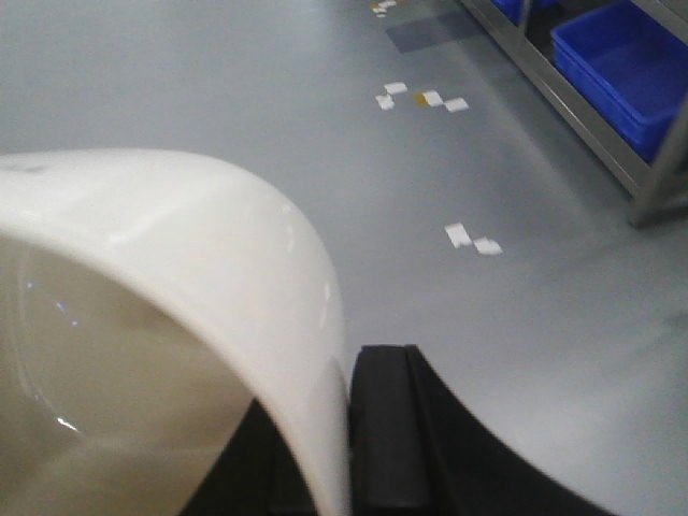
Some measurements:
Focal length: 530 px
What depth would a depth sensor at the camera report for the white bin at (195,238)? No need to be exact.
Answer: 0.1 m.
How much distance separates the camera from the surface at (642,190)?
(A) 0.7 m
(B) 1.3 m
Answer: (B) 1.3 m
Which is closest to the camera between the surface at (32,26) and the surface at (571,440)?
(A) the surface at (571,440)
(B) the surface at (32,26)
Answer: (A) the surface at (571,440)
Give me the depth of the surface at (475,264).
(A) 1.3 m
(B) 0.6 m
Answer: (A) 1.3 m
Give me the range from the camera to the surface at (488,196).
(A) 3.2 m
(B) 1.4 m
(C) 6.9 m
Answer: (B) 1.4 m
